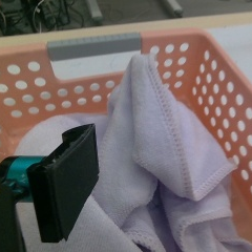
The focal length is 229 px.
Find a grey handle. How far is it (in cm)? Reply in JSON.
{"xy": [95, 44], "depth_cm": 19.1}
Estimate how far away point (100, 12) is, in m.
1.497
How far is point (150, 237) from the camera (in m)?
0.161
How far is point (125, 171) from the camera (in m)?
0.166
